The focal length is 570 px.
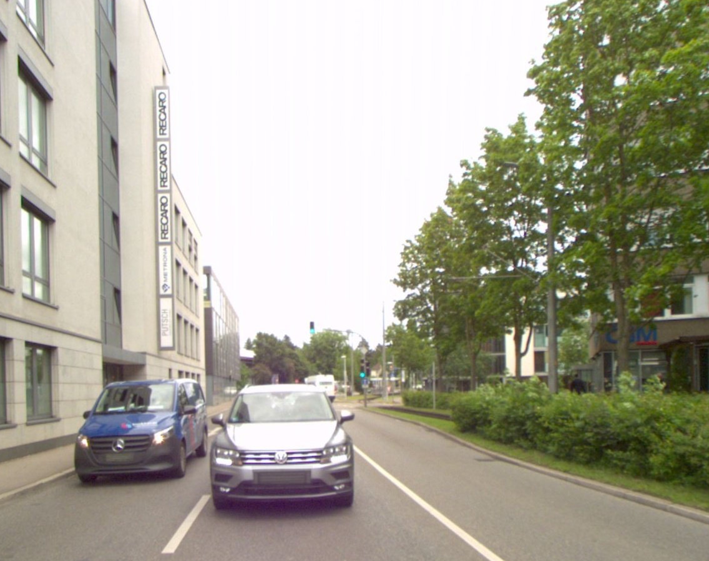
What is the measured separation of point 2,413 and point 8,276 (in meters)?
3.17

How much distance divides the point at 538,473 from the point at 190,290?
32187 mm

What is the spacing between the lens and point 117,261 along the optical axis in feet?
84.9

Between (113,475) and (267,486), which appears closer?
(267,486)

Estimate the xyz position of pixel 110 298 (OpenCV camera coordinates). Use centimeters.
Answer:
(-1146, 77, 2551)

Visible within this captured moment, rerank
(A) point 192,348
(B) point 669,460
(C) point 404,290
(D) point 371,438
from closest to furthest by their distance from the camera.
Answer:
(B) point 669,460, (D) point 371,438, (A) point 192,348, (C) point 404,290

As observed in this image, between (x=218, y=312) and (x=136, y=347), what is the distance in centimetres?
3230

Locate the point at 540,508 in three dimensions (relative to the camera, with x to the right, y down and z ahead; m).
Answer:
(2.57, 3.20, 7.97)

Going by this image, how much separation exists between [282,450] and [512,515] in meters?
3.34

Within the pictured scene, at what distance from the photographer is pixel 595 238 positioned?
945 inches

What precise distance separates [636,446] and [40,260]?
14.7m

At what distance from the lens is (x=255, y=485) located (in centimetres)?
614

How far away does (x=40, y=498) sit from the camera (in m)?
8.37

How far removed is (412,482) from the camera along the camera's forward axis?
9.99 m

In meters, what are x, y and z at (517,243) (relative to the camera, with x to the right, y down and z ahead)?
(6.80, -1.36, 26.71)

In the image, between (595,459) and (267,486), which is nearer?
(267,486)

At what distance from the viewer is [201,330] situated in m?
44.1

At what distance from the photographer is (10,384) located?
11916 mm

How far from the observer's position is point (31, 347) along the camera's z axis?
43.7 ft

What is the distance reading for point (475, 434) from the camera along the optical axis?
17.2m

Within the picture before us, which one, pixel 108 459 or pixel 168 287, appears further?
pixel 168 287

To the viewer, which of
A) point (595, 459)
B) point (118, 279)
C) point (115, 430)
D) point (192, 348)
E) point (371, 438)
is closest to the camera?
point (115, 430)

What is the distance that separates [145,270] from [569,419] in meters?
20.6
